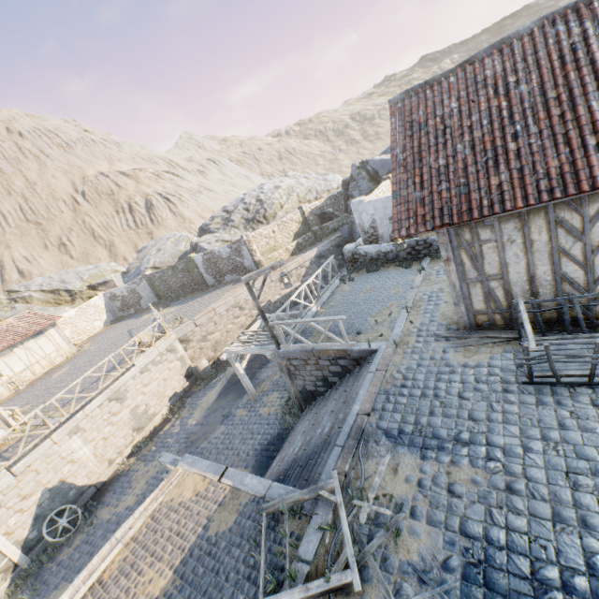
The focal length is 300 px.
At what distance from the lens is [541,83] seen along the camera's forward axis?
6.17m

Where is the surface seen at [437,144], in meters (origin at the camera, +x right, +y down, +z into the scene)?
(3.33, -3.74, 7.23)

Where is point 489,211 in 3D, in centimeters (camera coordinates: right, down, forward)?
(389, -182, 615)

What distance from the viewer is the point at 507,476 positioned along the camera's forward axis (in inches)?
178

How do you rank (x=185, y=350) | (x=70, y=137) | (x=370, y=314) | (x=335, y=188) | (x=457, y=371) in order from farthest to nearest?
1. (x=70, y=137)
2. (x=335, y=188)
3. (x=185, y=350)
4. (x=370, y=314)
5. (x=457, y=371)

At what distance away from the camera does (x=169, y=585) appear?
16.7 feet

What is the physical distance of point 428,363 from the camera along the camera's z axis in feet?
24.1

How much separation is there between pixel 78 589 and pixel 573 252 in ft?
37.8

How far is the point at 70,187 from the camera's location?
61.6 metres

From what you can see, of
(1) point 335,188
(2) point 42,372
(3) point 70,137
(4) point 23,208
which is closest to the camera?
(2) point 42,372

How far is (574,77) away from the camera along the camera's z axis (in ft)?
19.1

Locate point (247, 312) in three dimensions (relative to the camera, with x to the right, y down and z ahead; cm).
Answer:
(-361, 88, 2081)

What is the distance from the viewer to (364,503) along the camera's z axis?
16.2 feet

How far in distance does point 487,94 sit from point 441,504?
8366 millimetres

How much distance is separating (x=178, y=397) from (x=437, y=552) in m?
16.5

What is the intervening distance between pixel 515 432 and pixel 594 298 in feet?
11.4

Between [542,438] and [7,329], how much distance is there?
31219 millimetres

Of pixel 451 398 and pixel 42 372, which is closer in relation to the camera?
pixel 451 398

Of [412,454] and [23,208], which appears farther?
[23,208]

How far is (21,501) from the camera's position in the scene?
36.5 feet

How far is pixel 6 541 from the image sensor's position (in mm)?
10508

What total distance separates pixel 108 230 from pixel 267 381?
172 ft
